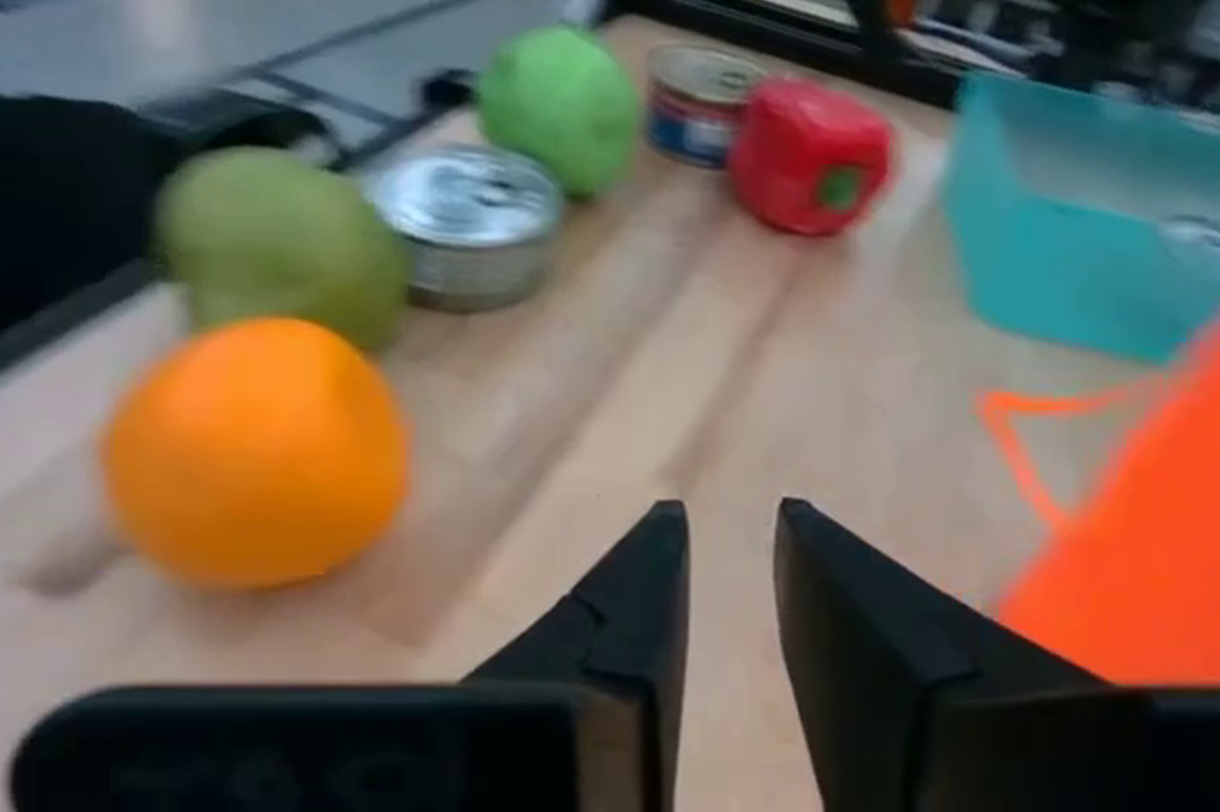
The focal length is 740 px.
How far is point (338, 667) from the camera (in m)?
0.202
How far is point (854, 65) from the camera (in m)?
0.594
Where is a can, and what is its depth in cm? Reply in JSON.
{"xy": [466, 197], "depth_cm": 32.2}
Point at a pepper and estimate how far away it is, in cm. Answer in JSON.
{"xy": [812, 160], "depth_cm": 37.3}
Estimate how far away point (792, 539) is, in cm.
9.1
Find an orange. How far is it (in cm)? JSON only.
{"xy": [254, 457], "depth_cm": 17.4}
